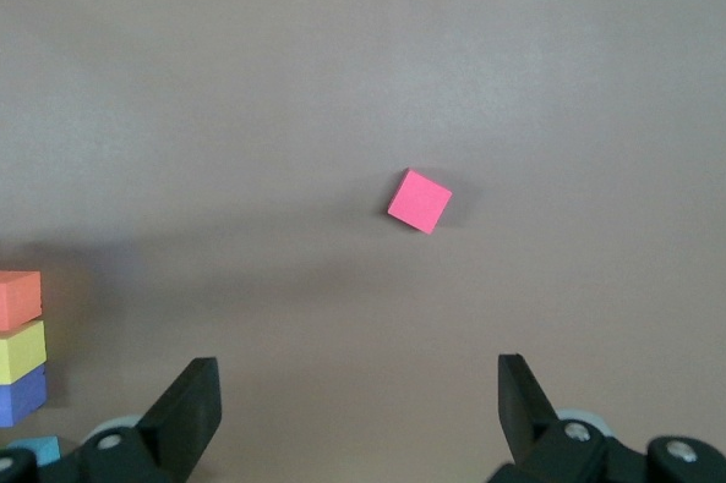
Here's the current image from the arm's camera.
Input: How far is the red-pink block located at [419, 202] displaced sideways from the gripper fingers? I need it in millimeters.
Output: It's 49 millimeters right.
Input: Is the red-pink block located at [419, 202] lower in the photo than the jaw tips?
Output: No.
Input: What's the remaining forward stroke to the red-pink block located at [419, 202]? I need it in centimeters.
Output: The red-pink block located at [419, 202] is 42.1 centimeters ahead.
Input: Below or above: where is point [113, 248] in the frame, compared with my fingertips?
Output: Point [113, 248] appears above the fingertips in the frame.
